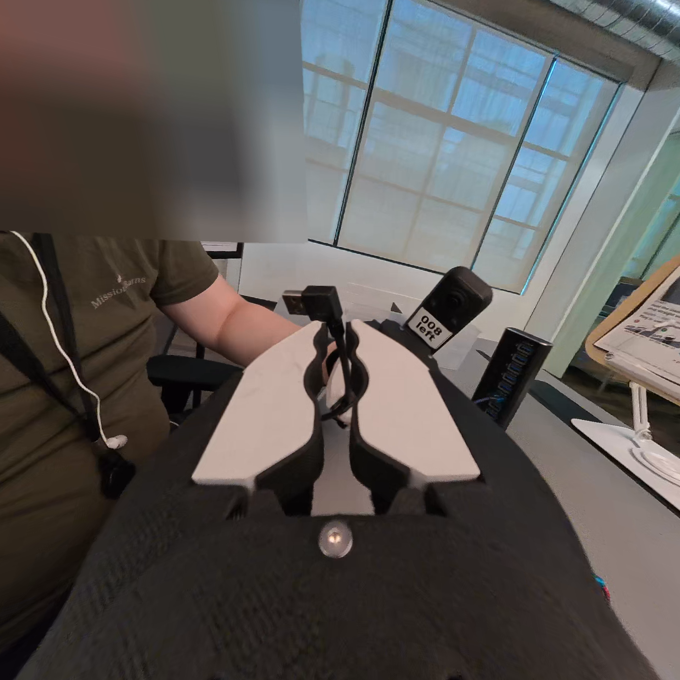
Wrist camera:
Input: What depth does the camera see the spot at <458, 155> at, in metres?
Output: 2.798 metres.
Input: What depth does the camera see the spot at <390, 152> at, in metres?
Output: 2.735 metres.
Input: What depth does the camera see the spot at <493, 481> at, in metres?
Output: 0.063 metres.
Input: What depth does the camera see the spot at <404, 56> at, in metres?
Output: 2.470 metres.
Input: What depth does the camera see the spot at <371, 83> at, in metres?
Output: 2.522 metres.
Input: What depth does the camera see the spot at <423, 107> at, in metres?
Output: 2.624 metres.
